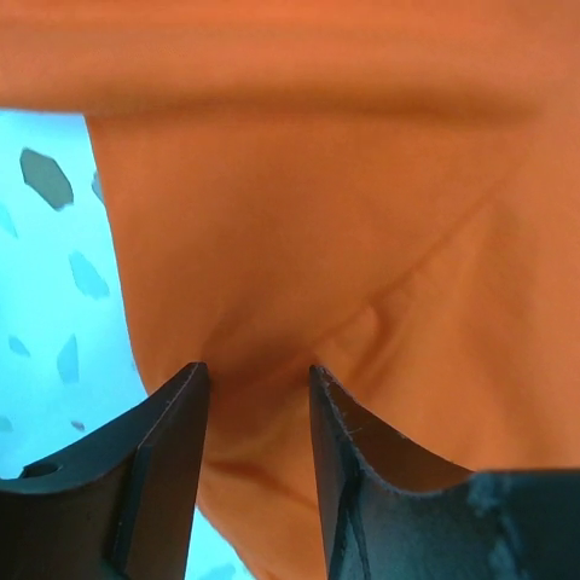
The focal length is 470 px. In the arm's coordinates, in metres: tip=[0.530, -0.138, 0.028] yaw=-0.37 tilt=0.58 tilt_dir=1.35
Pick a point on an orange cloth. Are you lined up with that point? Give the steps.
Orange cloth: at (402, 196)
Spot straight below the gripper: (259, 365)
Gap right in the picture ≈ 0.042 m
Gap up in the picture ≈ 0.055 m
Picture right, in the arm's axes = (cos(yaw), sin(yaw)) = (cos(-0.37), sin(-0.37)) = (0.932, -0.362)
Picture up, in the arm's axes = (-sin(yaw), cos(yaw)) = (0.362, 0.932)
Move = gap right · picture right + gap up · picture up = 0.042 · (0.932, -0.362) + 0.055 · (0.362, 0.932) = (0.059, 0.036) m
Target = tip + move = (0.530, -0.138) + (0.059, 0.036) = (0.589, -0.102) m
Length of the move = √(0.059² + 0.036²) = 0.069 m
Lined up (within 0.02 m)? 0.069 ≥ 0.02, so no
